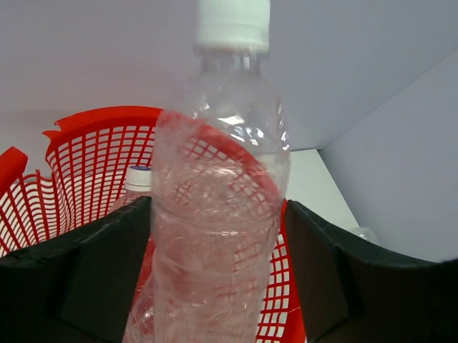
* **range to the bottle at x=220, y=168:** 149 mm
